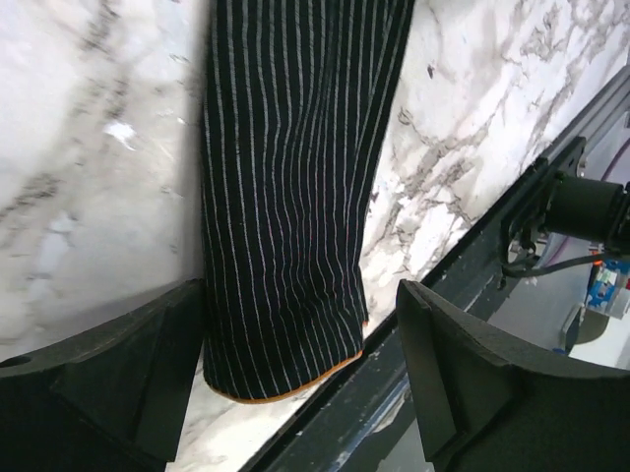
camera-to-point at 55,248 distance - 11.5 centimetres
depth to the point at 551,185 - 39.5 centimetres
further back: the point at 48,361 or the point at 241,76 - The point at 241,76
